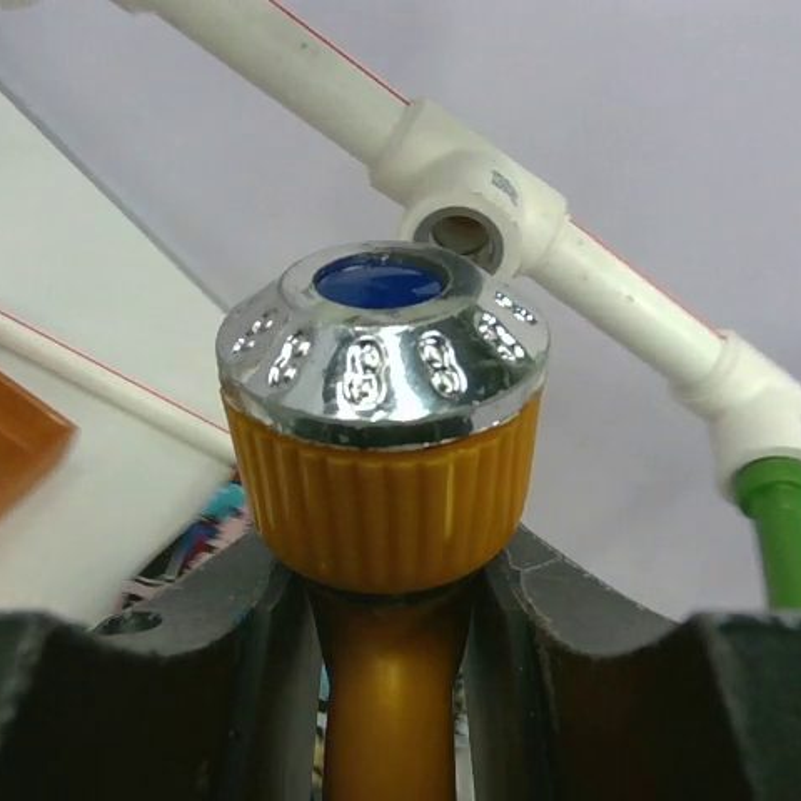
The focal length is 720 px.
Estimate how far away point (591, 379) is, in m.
0.633
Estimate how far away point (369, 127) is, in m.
0.229
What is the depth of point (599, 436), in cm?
65.2
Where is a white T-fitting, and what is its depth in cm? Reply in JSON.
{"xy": [483, 209], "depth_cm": 21.5}
